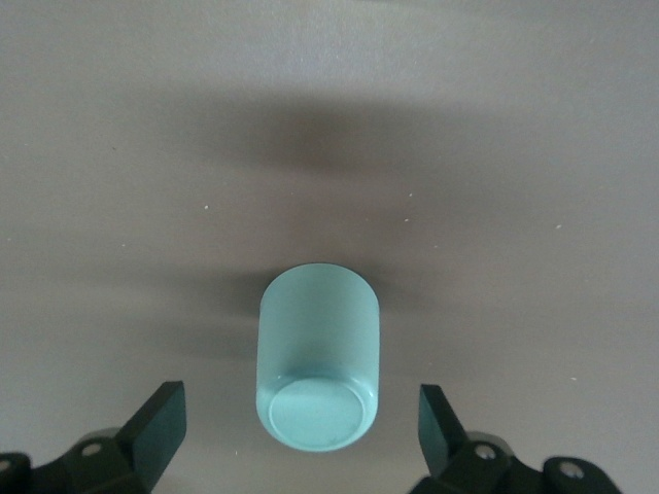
How wide is the pale mint green cup from the gripper's point of view in centimetres? Return JSON.
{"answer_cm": 6.1}
The pale mint green cup length in centimetres? Return JSON.
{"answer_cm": 10.1}
depth from camera for the pale mint green cup
(in centimetres) Return JSON.
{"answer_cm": 19.9}
